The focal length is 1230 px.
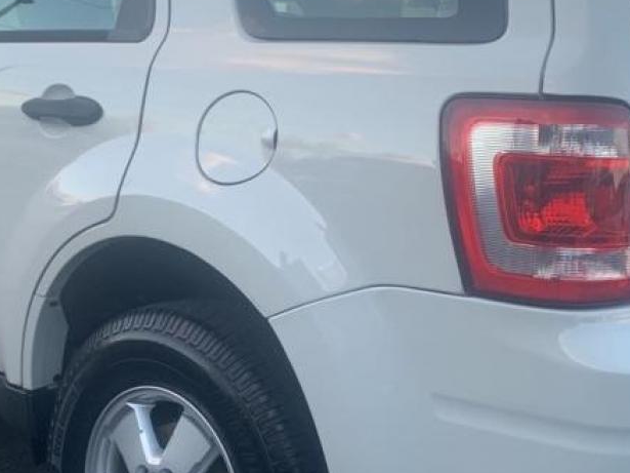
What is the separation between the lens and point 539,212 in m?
2.20

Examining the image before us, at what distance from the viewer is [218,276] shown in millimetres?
2622

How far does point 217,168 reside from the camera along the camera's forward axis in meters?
2.56

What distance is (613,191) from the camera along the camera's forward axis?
2.22 meters

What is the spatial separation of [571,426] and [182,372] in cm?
87

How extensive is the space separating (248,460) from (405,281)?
0.52 meters

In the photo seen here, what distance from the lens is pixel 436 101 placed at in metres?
2.28

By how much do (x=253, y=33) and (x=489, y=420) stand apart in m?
0.99

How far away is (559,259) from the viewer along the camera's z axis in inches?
86.5

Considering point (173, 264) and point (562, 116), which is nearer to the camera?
point (562, 116)

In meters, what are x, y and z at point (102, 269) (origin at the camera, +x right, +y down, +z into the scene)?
(-0.51, 0.08, 2.93)

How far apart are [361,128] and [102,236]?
0.74m

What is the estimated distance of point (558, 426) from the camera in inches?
84.4

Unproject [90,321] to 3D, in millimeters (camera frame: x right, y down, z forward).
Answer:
(-568, 216, 3100)

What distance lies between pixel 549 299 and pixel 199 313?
81cm

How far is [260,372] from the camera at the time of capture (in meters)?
2.51

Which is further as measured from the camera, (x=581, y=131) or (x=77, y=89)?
(x=77, y=89)

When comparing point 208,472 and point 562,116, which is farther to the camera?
point 208,472

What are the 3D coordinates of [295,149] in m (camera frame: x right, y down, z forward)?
(-0.04, -0.17, 2.43)

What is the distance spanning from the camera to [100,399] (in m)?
2.84

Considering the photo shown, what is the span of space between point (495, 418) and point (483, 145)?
1.60 ft
